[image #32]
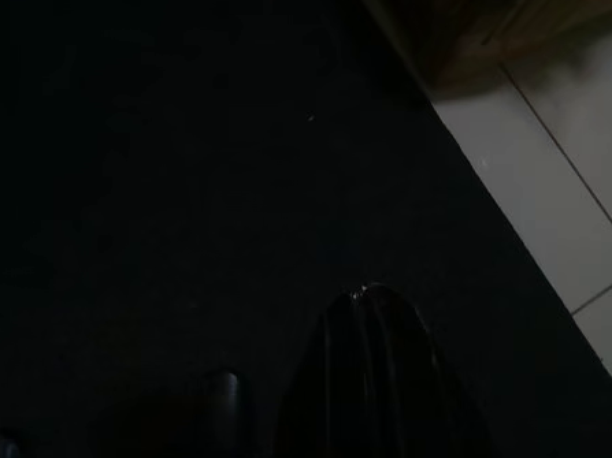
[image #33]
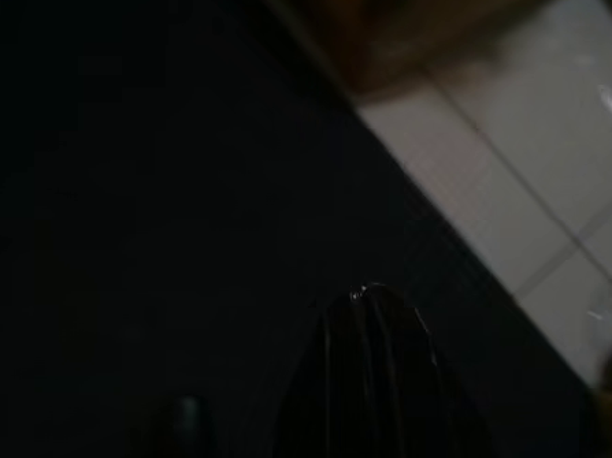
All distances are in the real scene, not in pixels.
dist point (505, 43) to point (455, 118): 152 mm
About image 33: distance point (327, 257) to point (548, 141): 350 mm
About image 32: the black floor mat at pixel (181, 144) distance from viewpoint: 667 mm
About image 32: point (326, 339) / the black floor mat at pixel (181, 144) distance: 609 mm
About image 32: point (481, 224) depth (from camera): 677 mm
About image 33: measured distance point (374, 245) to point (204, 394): 264 mm
